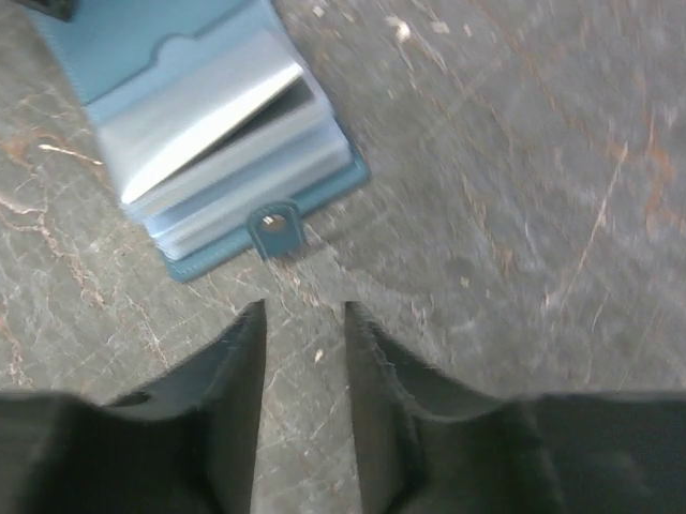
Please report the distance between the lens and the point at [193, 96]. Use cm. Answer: approximately 20.5 cm
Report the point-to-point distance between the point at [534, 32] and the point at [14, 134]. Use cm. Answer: approximately 25.7 cm
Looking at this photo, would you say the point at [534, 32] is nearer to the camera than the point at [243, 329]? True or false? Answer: false
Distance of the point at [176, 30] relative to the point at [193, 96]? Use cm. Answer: approximately 4.5 cm
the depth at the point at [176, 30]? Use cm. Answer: approximately 22.1 cm
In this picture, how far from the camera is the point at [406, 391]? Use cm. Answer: approximately 7.7 cm
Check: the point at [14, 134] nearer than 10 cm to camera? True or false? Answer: false
